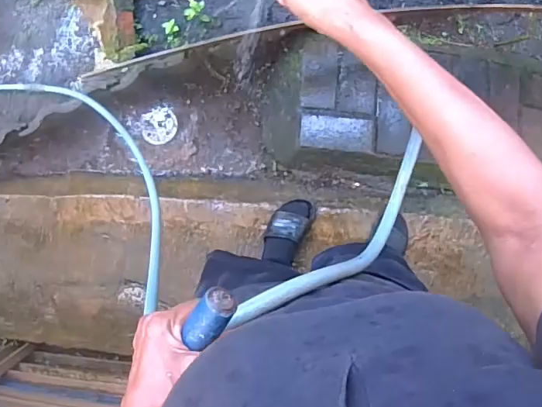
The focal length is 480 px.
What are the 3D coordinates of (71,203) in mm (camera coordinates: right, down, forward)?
(-591, -14, 1333)

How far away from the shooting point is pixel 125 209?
1311 millimetres

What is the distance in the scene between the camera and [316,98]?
1282 millimetres

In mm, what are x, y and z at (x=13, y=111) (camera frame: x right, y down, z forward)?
(-766, -305, 1272)

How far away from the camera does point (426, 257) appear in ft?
4.18

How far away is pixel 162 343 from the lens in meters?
0.34

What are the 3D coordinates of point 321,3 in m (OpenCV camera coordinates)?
(0.042, -0.166, 0.368)

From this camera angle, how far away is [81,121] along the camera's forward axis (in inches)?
54.23

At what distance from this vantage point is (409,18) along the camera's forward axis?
1311 mm

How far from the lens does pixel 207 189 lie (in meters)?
1.34

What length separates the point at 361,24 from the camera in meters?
0.36

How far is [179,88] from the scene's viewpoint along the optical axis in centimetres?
136.5
